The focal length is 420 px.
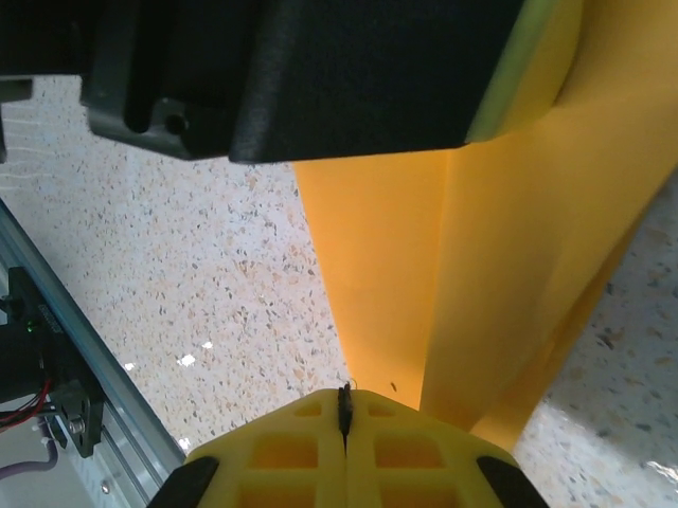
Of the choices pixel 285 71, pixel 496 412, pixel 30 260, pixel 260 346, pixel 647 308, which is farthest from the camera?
pixel 30 260

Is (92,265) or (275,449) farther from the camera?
(92,265)

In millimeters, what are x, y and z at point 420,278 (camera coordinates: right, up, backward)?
(22, -6, -114)

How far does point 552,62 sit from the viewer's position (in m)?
0.072

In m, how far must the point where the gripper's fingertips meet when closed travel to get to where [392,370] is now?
0.037

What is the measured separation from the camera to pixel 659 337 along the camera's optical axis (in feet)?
0.280

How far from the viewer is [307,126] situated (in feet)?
0.191

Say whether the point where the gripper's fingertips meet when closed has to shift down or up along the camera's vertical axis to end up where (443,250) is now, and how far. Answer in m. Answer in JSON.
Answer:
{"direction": "up", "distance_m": 0.037}

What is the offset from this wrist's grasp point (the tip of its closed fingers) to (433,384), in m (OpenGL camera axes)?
(0.024, 0.000, -0.020)

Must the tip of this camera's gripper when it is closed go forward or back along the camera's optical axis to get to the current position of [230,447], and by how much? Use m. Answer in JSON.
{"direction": "back", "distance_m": 0.027}

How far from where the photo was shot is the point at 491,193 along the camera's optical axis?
9.6 cm

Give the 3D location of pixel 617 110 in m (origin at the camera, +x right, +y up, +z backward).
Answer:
(0.055, 0.029, -0.081)

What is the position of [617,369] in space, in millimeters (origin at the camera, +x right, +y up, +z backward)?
(61, -25, -91)

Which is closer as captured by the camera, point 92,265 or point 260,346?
point 260,346

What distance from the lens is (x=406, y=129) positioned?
0.061m

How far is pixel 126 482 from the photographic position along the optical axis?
29.5 cm

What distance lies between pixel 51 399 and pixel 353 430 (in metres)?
0.396

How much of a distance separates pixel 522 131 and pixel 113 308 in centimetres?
26.6

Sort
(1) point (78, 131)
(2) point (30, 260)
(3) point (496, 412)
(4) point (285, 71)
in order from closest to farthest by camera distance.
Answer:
(4) point (285, 71), (3) point (496, 412), (1) point (78, 131), (2) point (30, 260)

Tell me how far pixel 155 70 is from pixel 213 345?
158mm

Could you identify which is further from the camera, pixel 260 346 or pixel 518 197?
pixel 260 346

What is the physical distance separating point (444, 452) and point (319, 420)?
0.074 ft

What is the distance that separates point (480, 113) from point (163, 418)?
248mm

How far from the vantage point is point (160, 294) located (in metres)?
0.225

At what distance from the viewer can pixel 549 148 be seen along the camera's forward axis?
3.46 inches

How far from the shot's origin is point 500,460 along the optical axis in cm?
6.1

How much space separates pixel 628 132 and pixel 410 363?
0.077m
